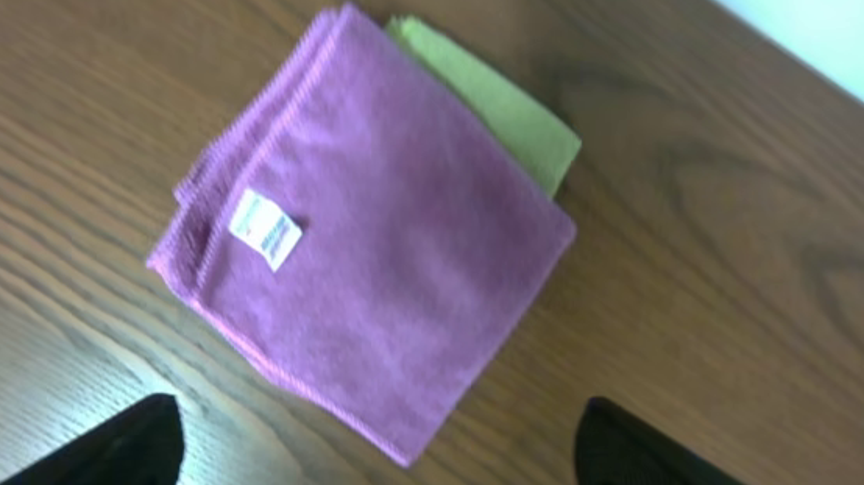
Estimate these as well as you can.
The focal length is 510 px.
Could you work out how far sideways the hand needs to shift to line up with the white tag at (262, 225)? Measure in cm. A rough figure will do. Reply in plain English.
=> Compared with the fingertips, the white tag at (262, 225) sits off to the side by 5 cm to the left.
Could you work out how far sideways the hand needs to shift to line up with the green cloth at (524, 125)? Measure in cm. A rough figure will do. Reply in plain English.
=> Compared with the fingertips, the green cloth at (524, 125) sits off to the side by 8 cm to the right.
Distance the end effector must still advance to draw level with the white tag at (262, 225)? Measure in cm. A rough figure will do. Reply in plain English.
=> In the pointing direction, the distance still to close between the jaws and the white tag at (262, 225) is 13 cm.
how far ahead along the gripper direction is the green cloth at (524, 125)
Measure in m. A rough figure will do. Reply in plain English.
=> Ignoring sideways offset, the green cloth at (524, 125) is ahead of the fingertips along the gripper's axis by 0.19 m.
